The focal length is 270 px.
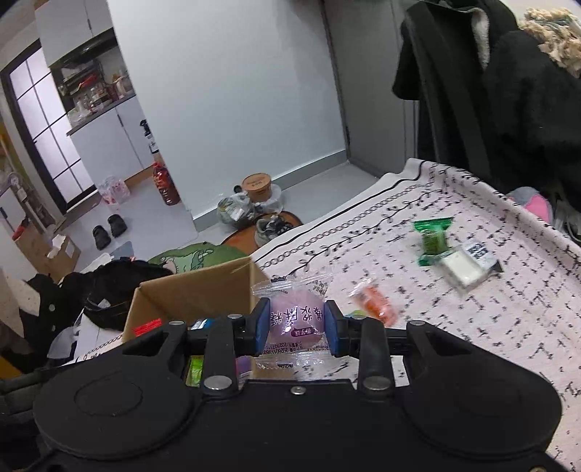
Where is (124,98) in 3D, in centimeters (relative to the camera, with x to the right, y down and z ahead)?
(-142.3, -114.6, 166.6)

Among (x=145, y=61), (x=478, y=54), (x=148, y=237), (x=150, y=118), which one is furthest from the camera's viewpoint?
(x=148, y=237)

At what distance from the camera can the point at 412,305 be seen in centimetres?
28.4

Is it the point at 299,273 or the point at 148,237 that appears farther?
the point at 148,237

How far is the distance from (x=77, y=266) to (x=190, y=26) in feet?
5.206

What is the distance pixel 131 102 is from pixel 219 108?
4.262 feet

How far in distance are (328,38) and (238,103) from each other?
1.850 ft

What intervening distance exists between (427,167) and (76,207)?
10.257 feet

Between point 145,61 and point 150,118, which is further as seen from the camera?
point 150,118

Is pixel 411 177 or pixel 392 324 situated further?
pixel 411 177

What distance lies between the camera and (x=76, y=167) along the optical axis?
205.8 cm

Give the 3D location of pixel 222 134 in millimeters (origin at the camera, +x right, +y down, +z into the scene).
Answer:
(-351, -481, 1157)

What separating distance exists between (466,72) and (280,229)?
0.808 m

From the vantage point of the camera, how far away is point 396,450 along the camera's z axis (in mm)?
35

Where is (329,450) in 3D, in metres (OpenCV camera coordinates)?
(0.006, 0.038, 0.037)

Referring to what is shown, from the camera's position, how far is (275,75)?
1.095m

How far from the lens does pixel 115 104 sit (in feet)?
5.410

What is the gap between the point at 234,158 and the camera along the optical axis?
124.5cm

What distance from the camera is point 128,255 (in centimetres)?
130.2

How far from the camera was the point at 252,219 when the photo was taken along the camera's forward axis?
121.5cm

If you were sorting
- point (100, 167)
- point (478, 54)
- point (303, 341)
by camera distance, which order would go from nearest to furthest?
1. point (303, 341)
2. point (478, 54)
3. point (100, 167)

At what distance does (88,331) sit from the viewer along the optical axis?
0.754 meters

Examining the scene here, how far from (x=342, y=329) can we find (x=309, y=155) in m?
1.410
